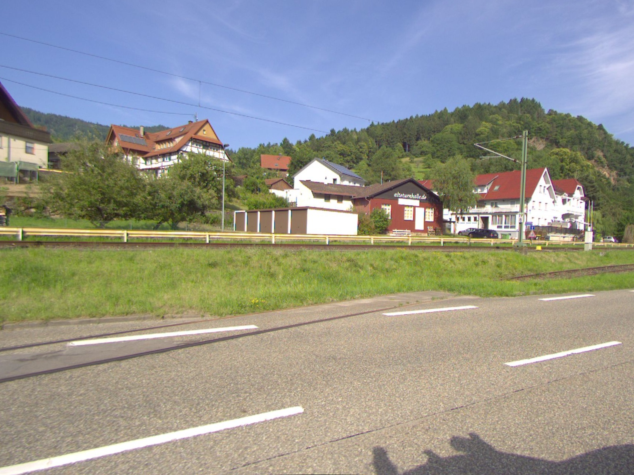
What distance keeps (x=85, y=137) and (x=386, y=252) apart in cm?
2122

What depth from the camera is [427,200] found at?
56654mm

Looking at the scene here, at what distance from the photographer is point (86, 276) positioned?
9.14 meters

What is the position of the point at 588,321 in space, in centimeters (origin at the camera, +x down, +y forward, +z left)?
(168, 800, -563)

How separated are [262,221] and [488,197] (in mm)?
45071

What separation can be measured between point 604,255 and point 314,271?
30.3 m

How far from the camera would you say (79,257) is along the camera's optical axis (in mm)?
10534

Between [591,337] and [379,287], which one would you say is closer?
[591,337]

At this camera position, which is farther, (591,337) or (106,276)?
(106,276)

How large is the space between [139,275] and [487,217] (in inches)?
2532

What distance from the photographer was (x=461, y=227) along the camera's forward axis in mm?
68473

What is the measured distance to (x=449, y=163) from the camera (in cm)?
5393

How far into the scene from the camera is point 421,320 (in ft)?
25.8

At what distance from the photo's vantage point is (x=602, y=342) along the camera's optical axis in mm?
6224

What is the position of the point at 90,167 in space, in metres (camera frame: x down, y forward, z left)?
(-4.17, 24.34, 14.01)

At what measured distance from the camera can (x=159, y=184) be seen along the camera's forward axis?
3254cm

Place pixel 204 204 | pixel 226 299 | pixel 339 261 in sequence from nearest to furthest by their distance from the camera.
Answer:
pixel 226 299, pixel 339 261, pixel 204 204

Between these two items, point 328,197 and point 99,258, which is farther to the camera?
point 328,197

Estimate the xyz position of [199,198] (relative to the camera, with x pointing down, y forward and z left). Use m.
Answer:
(-3.07, 32.02, 9.54)

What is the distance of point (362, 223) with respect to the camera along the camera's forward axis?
124 ft

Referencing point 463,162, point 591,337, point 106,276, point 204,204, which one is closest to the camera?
point 591,337

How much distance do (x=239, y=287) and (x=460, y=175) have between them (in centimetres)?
4747

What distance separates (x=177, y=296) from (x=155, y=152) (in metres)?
67.4
